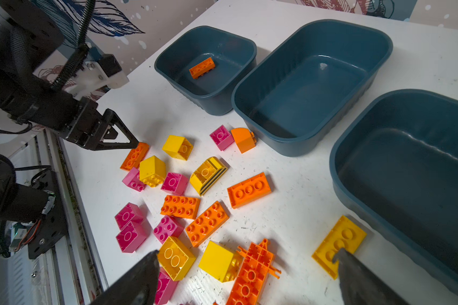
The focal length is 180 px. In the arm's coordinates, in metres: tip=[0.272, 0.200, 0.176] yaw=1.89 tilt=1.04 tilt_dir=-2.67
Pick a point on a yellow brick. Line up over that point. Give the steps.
Yellow brick: pixel (220, 263)
Spot straight below the gripper: (278, 268)
Gap right in the image ≈ -0.071 m
Gap up in the image ≈ 0.006 m
Image right, in the arm's axes = (cos(yaw), sin(yaw)) = (cos(1.89), sin(1.89)) = (-0.314, 0.949)
Image up, in the arm's axes = (-sin(yaw), cos(yaw)) = (-0.949, -0.314)
Move = gap right × image right + gap up × image up = -0.071 × (-0.314, 0.949) + 0.006 × (-0.949, -0.314) = (0.017, -0.069) m
Target = tip + move = (0.272, 0.200) + (0.017, -0.069) = (0.289, 0.131) m
Length of the move = √(0.017² + (-0.069)²) = 0.071 m
Already lined up (within 0.02 m)? 0.071 ≥ 0.02, so no
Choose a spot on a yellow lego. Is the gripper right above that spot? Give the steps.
Yellow lego: pixel (346, 235)
Spot straight below the gripper: (278, 268)
Gap right in the image ≈ 0.084 m
Gap up in the image ≈ 0.031 m
Image right, in the arm's axes = (cos(yaw), sin(yaw)) = (cos(1.89), sin(1.89)) = (-0.314, 0.949)
Image up, in the arm's axes = (-sin(yaw), cos(yaw)) = (-0.949, -0.314)
Move = gap right × image right + gap up × image up = 0.084 × (-0.314, 0.949) + 0.031 × (-0.949, -0.314) = (-0.056, 0.070) m
Target = tip + move = (0.272, 0.200) + (-0.056, 0.070) = (0.216, 0.270) m
Length of the move = √((-0.056)² + 0.070²) = 0.090 m
Lined up (within 0.02 m)? 0.090 ≥ 0.02, so no
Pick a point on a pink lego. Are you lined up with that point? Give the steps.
Pink lego: pixel (222, 137)
Spot straight below the gripper: (278, 268)
Gap right in the image ≈ -0.087 m
Gap up in the image ≈ 0.199 m
Image right, in the arm's axes = (cos(yaw), sin(yaw)) = (cos(1.89), sin(1.89)) = (-0.314, 0.949)
Image up, in the arm's axes = (-sin(yaw), cos(yaw)) = (-0.949, -0.314)
Move = gap right × image right + gap up × image up = -0.087 × (-0.314, 0.949) + 0.199 × (-0.949, -0.314) = (-0.162, -0.145) m
Target = tip + move = (0.272, 0.200) + (-0.162, -0.145) = (0.110, 0.055) m
Length of the move = √((-0.162)² + (-0.145)²) = 0.217 m
Lined up (within 0.02 m)? 0.217 ≥ 0.02, so no
